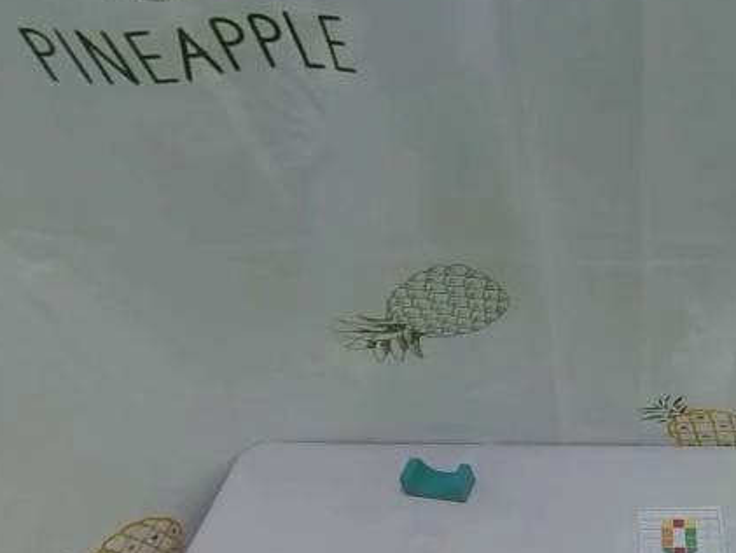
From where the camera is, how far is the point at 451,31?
1.535 ft

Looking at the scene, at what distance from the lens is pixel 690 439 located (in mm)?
706

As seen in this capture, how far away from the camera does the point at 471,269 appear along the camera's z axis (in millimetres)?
599

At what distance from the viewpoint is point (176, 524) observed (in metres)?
0.799

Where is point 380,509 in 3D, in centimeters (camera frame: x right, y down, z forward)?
(0.7, 23.6, 74.4)

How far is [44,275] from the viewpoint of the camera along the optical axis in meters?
0.654

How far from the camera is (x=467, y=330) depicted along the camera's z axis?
654 millimetres

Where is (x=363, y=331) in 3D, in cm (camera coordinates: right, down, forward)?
(-0.3, 5.0, 67.8)

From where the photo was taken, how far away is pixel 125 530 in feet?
2.474

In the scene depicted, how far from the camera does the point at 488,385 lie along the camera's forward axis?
69.9 cm

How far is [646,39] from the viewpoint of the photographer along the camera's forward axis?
16.98 inches

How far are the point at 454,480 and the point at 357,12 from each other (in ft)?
1.491

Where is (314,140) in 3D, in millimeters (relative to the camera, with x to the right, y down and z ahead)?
(-29, -92, 552)
